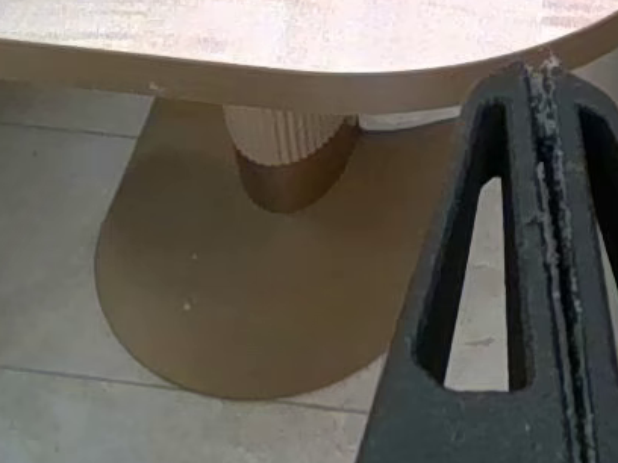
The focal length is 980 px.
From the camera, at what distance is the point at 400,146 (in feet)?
4.031

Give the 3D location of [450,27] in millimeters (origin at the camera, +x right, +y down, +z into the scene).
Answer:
(45, -66, 308)

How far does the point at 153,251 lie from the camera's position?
3.843 feet

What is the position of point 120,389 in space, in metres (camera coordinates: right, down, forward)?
(-0.188, 0.158, 1.045)

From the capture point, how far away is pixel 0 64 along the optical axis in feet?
1.082

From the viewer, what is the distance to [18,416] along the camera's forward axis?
1035 mm

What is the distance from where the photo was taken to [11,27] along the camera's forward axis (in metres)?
0.324

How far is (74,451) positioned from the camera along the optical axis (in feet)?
3.315

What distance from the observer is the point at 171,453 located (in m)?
1.000

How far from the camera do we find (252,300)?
44.25 inches

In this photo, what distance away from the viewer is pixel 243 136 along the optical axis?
1.111 m

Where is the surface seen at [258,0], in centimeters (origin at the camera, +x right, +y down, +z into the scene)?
(-1.7, -7.7, 32.3)
